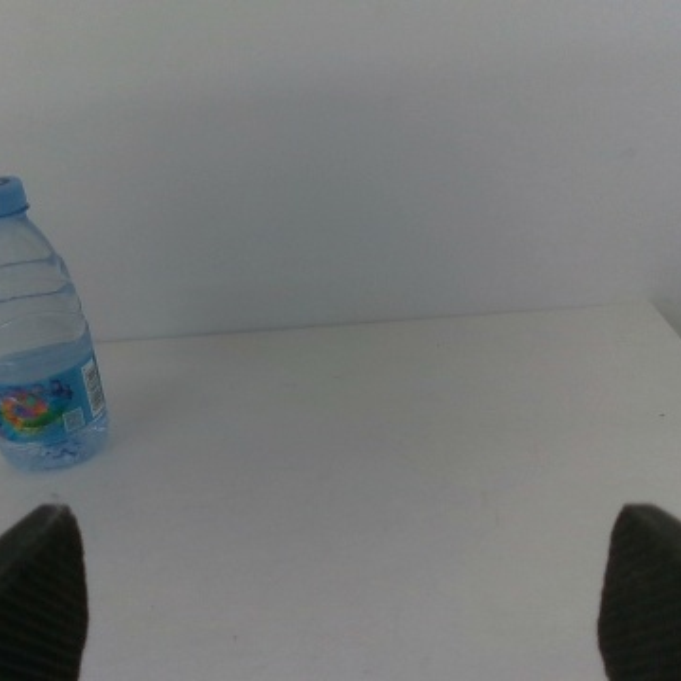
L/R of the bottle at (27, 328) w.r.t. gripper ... Left.
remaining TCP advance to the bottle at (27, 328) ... 346 mm.
